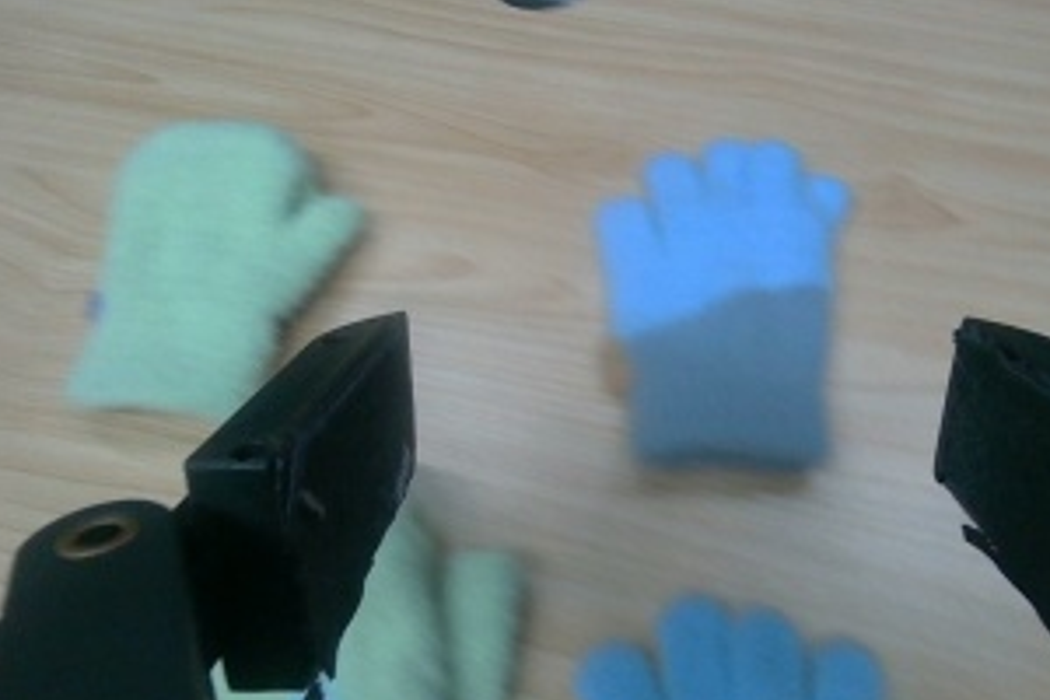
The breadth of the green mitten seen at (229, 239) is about 69 millimeters.
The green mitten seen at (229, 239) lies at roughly 249 millimeters from the camera.
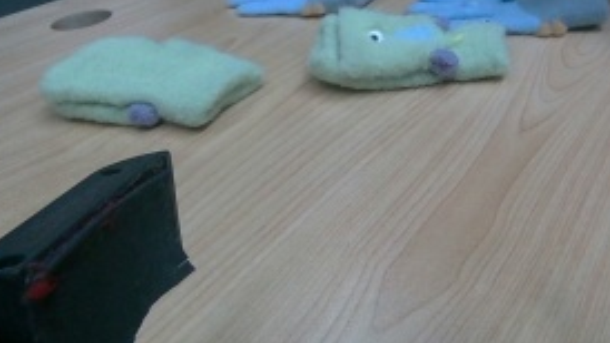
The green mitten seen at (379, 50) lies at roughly 270 millimeters from the camera.
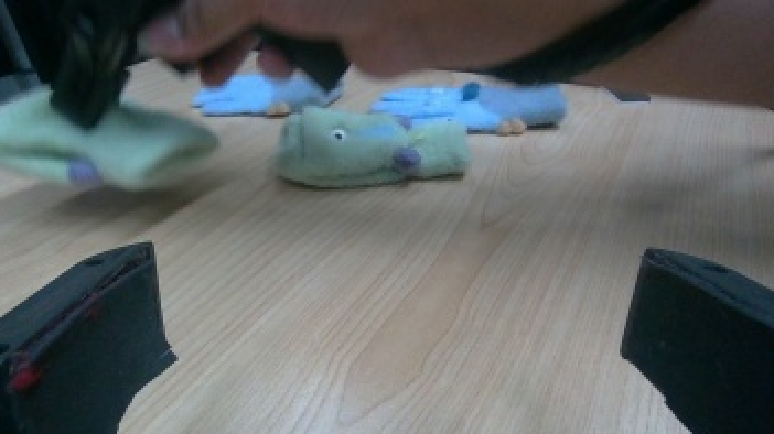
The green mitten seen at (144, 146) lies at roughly 235 millimeters from the camera.
